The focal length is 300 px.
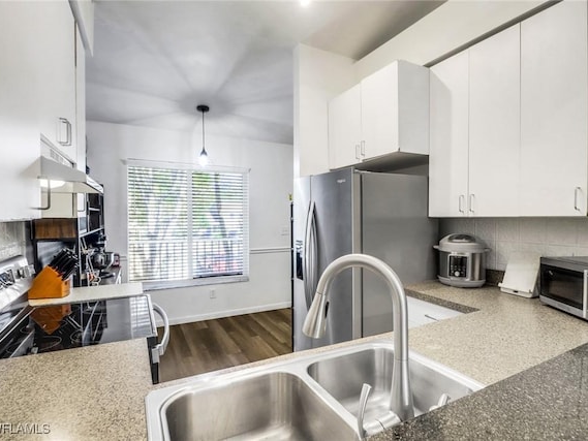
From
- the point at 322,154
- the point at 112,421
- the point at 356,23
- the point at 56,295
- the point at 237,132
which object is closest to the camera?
the point at 112,421

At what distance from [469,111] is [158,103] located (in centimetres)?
290

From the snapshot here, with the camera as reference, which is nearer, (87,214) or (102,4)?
(102,4)

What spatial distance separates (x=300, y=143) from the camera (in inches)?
96.7

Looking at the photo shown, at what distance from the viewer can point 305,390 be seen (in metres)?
0.87

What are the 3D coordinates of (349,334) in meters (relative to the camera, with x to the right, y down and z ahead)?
(0.35, 0.70, 1.86)

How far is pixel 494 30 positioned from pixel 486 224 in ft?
3.79

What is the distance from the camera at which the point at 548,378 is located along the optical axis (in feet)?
1.96

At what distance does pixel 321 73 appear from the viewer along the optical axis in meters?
2.48

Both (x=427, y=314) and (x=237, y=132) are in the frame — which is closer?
(x=427, y=314)

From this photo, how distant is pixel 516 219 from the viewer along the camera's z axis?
184cm

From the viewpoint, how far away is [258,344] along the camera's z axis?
340 centimetres

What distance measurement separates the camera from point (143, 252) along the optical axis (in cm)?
401

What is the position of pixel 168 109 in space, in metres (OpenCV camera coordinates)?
(-1.35, -1.21, 3.39)

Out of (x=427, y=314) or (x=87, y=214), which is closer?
(x=427, y=314)

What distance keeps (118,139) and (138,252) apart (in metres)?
1.41

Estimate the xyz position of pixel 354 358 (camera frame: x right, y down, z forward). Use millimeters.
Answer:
(211, 475, 1035)

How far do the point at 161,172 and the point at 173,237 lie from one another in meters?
0.86

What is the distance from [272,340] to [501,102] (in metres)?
3.10

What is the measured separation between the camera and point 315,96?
8.12 feet

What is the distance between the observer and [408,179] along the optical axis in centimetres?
199

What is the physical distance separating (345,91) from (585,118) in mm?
1585

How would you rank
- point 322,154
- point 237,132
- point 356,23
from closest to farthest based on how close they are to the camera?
point 356,23
point 322,154
point 237,132
